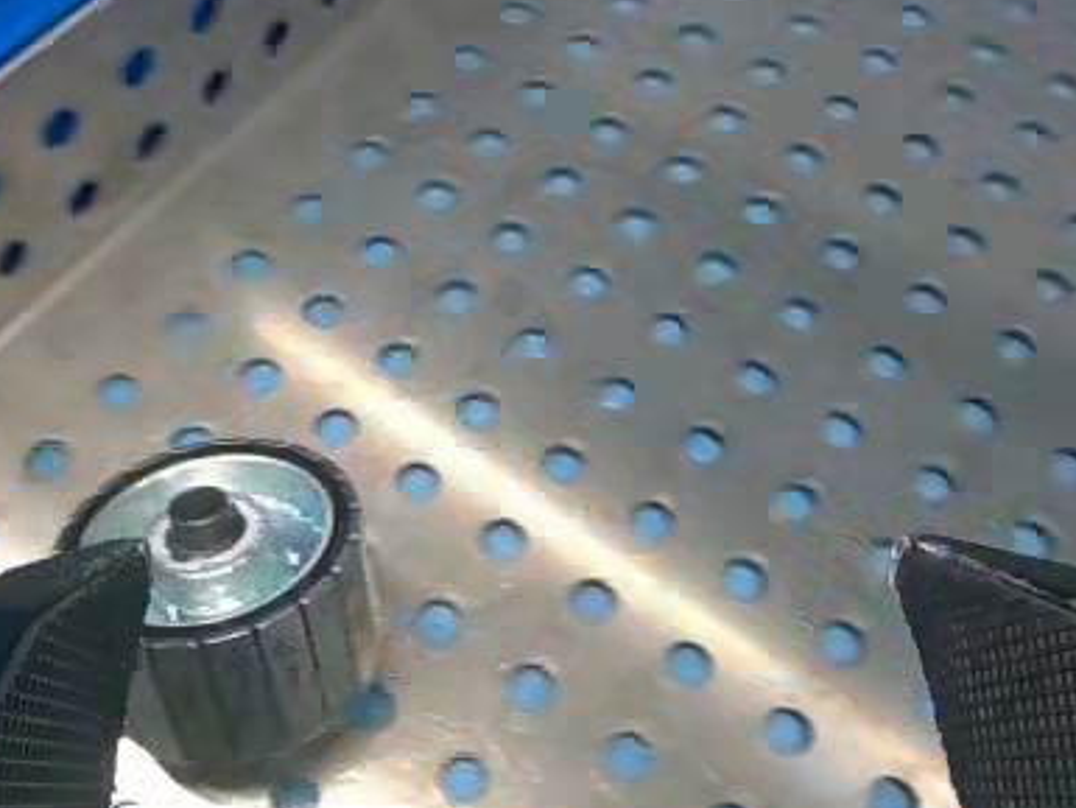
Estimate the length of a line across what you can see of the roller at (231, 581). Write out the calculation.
True size ≈ 4.7 cm
Edge pixels: (184, 450), (294, 758)
Size in the image = √((294 − 184)² + (758 − 450)²) = 327 px
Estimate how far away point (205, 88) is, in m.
0.207
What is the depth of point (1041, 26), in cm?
24.5
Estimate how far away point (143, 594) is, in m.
0.104
